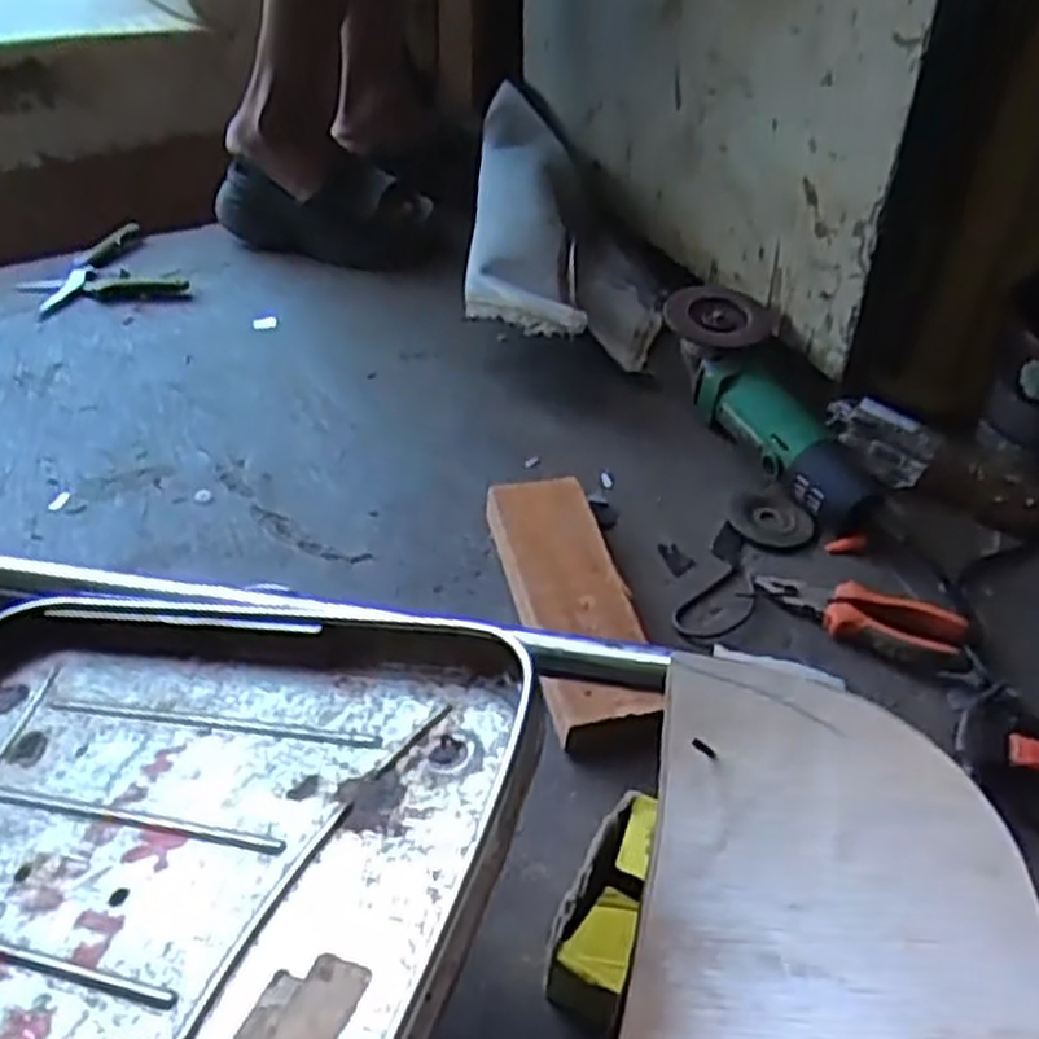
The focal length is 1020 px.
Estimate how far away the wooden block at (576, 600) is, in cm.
76.5
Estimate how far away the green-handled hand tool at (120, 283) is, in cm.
108.5
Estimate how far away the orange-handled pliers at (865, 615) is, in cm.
78.1
